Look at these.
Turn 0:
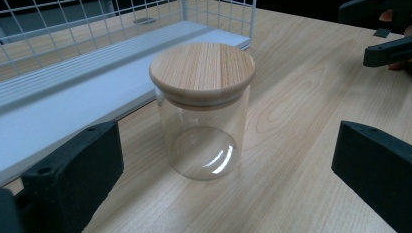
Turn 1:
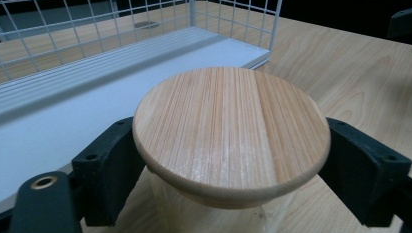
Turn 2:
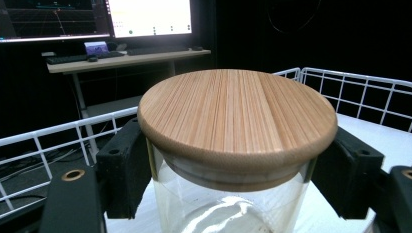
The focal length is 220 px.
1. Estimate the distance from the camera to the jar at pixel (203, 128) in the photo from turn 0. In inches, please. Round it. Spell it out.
Five inches.
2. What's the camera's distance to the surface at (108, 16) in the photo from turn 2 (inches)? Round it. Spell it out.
Fifty-eight inches.
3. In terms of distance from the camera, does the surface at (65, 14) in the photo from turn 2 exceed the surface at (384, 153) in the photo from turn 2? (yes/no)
Yes.
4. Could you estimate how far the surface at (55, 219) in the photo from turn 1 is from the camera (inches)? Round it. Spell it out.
Two inches.
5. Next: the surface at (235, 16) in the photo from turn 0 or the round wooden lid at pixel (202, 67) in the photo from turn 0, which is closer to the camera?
The round wooden lid at pixel (202, 67) in the photo from turn 0.
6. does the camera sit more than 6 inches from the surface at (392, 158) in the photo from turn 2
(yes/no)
Yes.
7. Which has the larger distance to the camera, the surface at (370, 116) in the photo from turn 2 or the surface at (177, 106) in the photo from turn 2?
The surface at (370, 116) in the photo from turn 2.
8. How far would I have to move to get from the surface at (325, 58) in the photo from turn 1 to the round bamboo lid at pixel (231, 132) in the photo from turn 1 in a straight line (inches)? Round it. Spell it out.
Thirteen inches.
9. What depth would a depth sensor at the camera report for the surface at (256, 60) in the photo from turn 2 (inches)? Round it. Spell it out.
Sixty-one inches.
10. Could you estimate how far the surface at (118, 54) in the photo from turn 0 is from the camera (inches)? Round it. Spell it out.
Twelve inches.
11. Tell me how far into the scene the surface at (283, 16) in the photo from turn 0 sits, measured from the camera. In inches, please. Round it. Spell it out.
Twenty inches.
